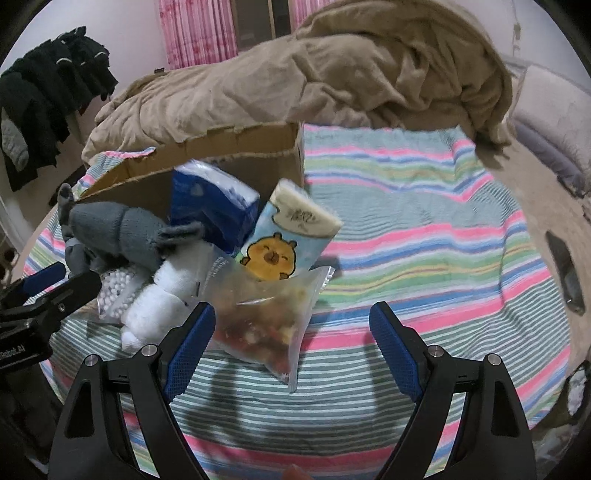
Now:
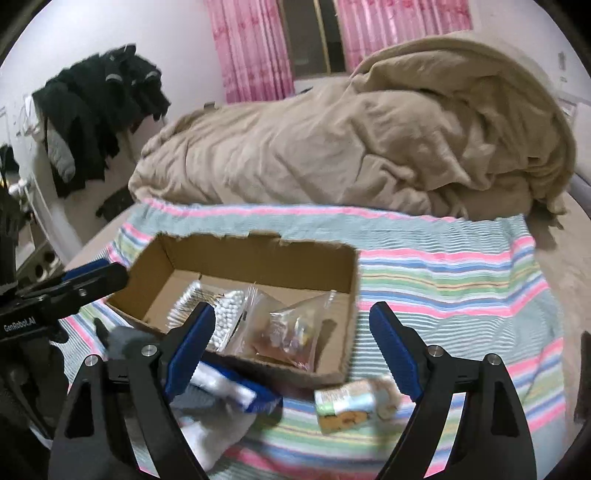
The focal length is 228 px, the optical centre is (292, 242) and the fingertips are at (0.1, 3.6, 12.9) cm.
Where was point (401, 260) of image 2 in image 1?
[346, 154]
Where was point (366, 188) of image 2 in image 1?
[309, 105]
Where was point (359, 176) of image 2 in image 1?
[301, 98]
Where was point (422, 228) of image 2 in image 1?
[363, 134]
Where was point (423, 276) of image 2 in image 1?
[369, 164]
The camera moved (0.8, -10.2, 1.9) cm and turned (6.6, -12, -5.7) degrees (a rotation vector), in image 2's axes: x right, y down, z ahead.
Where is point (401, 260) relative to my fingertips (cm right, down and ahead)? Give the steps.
Match in image 1: (346, 154)
Lens distortion: too large to triangulate
Depth ≈ 26.5 cm
Right of the camera ≈ 13.9 cm
Down from the camera ≈ 2.3 cm
Offset = (right, down, depth) - fingertips = (13.9, 2.3, 26.5) - (0.1, 3.6, 12.9) = (13.8, -1.3, 13.6) cm
Between the fingers? no
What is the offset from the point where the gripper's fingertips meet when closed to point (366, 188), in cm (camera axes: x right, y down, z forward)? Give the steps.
Match in image 1: (309, 105)
Lens distortion: too large to triangulate
Depth ≈ 33.1 cm
Right of the camera ≈ 11.5 cm
Down from the camera ≈ -8.3 cm
Offset = (right, down, depth) - fingertips = (11.5, -8.3, 33.1) - (0.1, 3.6, 12.9) = (11.4, -11.9, 20.2) cm
Between the fingers? no
